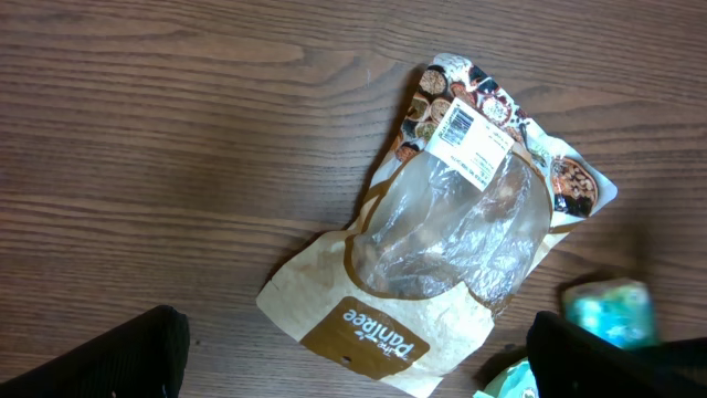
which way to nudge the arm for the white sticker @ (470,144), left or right Right!
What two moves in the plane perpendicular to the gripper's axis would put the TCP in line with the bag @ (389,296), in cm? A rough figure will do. Go 2 cm right and 8 cm down.
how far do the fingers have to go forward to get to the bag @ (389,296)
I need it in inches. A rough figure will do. 4 in forward.
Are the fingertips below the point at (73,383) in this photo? No.
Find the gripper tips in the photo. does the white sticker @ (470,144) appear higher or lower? In the photo, the white sticker @ (470,144) appears higher than the gripper tips.
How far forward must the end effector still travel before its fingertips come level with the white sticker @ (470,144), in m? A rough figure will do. Approx. 0.14 m.
